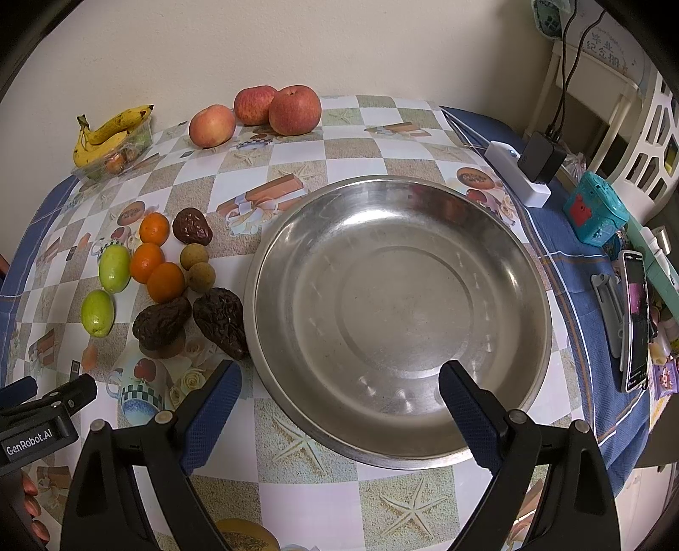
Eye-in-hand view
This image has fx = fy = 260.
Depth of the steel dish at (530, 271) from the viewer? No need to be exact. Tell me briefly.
Around 0.18 metres.
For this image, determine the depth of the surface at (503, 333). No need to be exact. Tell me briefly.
0.18 metres, roughly.
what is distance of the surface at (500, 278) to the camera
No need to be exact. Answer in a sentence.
That's 0.20 metres.
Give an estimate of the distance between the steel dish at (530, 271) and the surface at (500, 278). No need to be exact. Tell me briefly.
Roughly 0.03 metres.
